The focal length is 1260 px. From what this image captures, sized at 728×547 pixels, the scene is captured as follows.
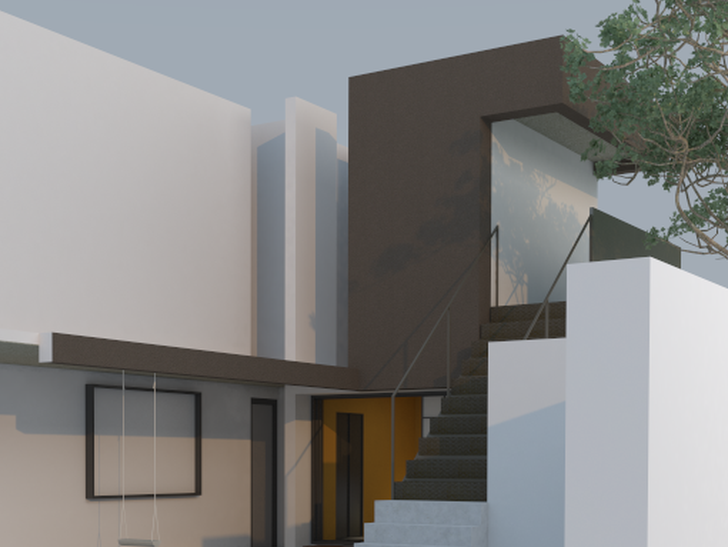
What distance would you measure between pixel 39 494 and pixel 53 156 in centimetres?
366

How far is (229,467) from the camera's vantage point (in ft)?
52.7

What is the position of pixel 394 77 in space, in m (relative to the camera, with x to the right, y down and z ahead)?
(0.35, -2.26, 15.49)

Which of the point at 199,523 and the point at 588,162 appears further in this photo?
the point at 588,162

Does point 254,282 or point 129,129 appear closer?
point 129,129

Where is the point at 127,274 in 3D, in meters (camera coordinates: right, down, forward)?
(-2.74, 0.01, 14.76)

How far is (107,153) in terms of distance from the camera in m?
14.7

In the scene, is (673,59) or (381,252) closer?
(673,59)

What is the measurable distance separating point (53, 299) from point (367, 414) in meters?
5.41

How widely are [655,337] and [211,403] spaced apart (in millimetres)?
9496

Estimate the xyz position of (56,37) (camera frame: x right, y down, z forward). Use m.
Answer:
(-3.33, -2.51, 14.15)

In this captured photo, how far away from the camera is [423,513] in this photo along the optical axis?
39.2 feet

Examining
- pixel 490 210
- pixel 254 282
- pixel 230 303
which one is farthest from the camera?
pixel 254 282

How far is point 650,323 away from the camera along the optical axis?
23.3 feet

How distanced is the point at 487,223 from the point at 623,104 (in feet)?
8.04

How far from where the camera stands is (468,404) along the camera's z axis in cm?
1335

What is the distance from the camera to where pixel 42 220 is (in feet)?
44.8

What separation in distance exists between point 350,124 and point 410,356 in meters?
2.94

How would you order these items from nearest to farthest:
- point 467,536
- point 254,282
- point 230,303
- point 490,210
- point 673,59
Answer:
point 467,536, point 673,59, point 490,210, point 230,303, point 254,282

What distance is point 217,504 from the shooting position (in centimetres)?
1578

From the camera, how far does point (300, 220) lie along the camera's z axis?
1647cm

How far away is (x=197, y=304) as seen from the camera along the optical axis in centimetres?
1581

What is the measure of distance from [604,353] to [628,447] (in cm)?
55
